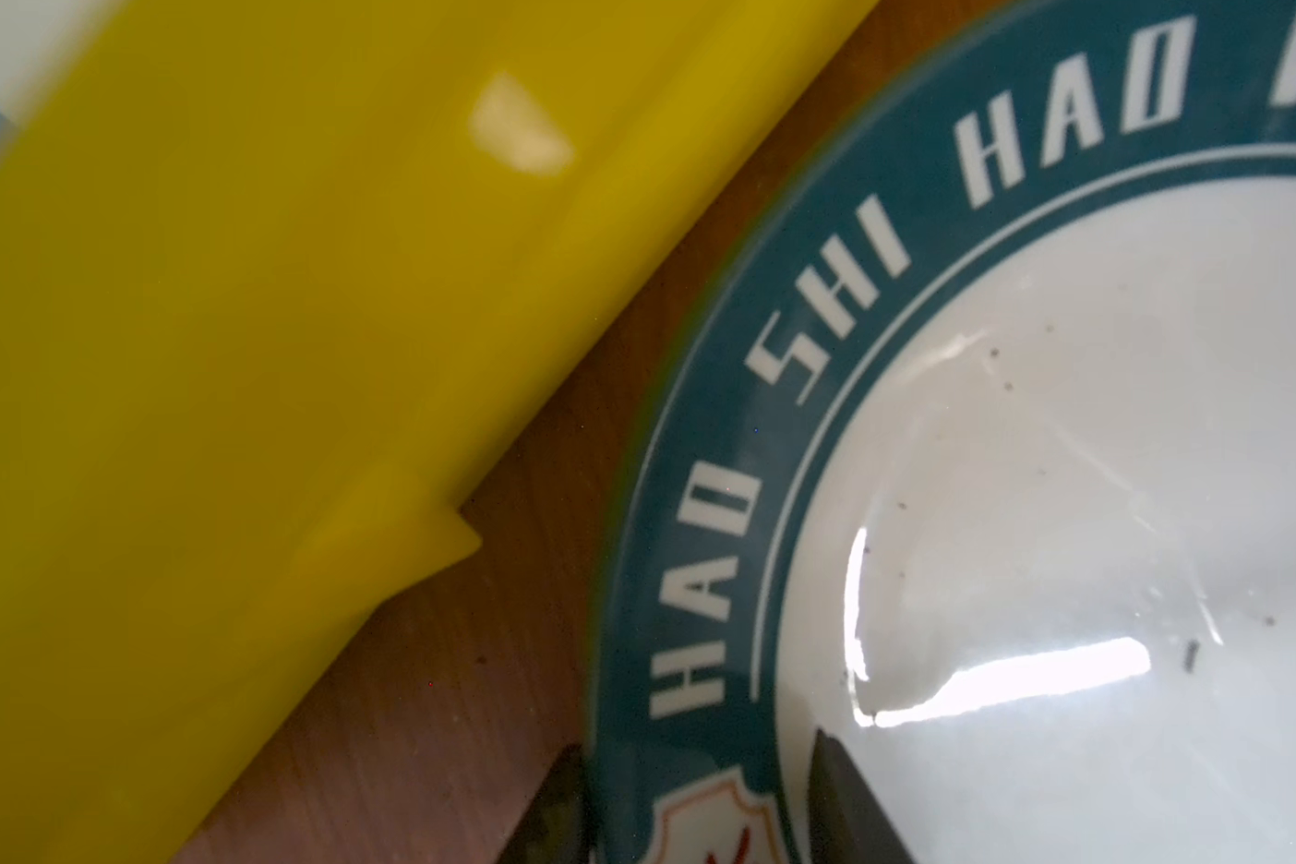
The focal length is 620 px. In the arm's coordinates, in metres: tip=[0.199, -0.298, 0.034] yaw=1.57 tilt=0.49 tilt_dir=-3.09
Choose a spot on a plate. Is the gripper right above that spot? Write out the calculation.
Plate: pixel (1116, 496)
Spot straight below the gripper: (699, 771)
Offset right in the picture ≈ 0.067 m
Offset up in the picture ≈ 0.039 m
Picture right, in the arm's axes = (cos(yaw), sin(yaw)) = (cos(1.57), sin(1.57)) = (0.001, 1.000)
Picture up, in the arm's axes = (-sin(yaw), cos(yaw)) = (-1.000, 0.001)
Move = offset right × picture right + offset up × picture up = 0.067 × (0.001, 1.000) + 0.039 × (-1.000, 0.001) = (-0.039, 0.067) m
Target = tip + move = (0.199, -0.298) + (-0.039, 0.067) = (0.160, -0.231) m
Length of the move = √((-0.039)² + 0.067²) = 0.078 m
Lined up (within 0.02 m)? 0.078 ≥ 0.02, so no
